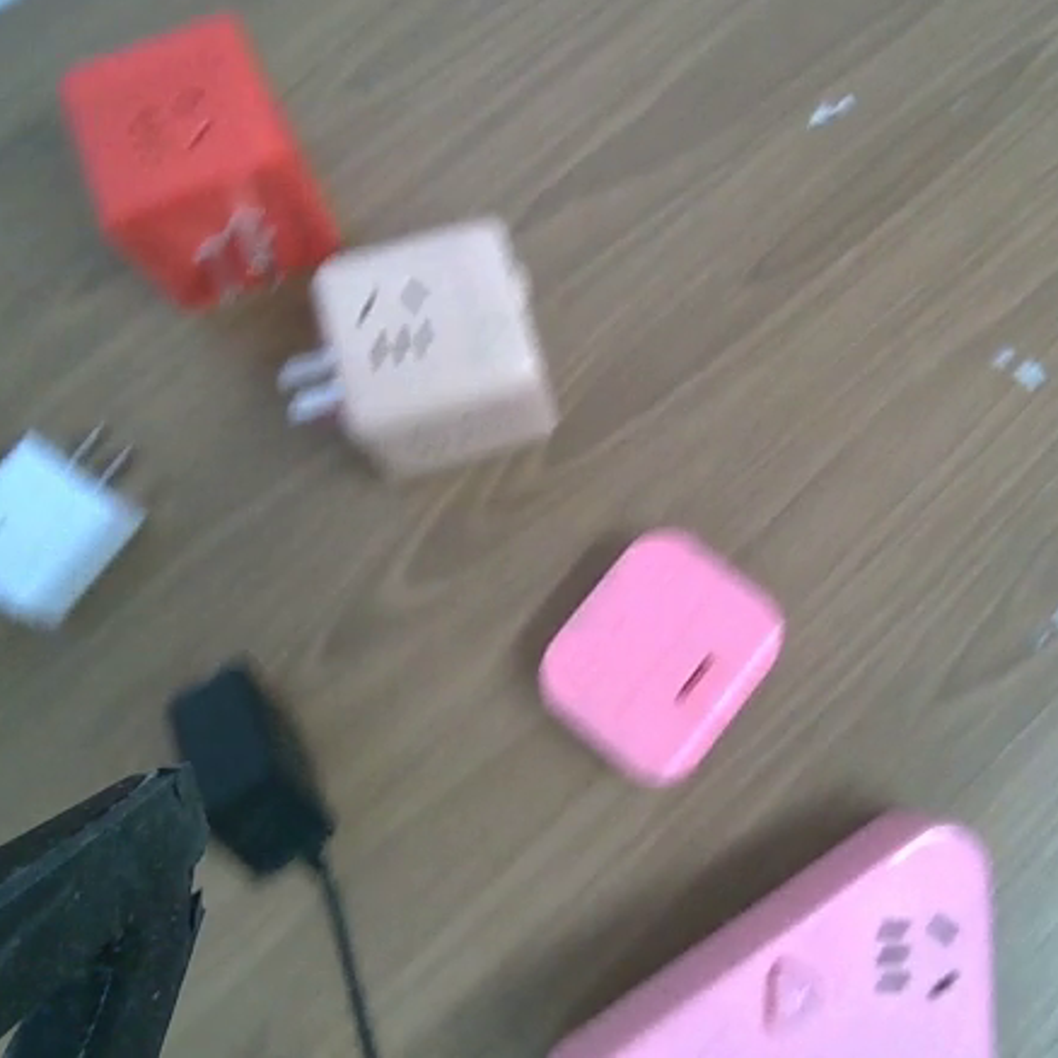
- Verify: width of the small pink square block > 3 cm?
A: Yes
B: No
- A: Yes
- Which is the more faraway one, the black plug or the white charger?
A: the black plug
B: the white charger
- B: the white charger
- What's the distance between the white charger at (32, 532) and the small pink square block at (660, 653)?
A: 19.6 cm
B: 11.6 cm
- A: 19.6 cm
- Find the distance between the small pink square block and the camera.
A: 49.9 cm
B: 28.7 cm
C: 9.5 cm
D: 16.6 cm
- B: 28.7 cm
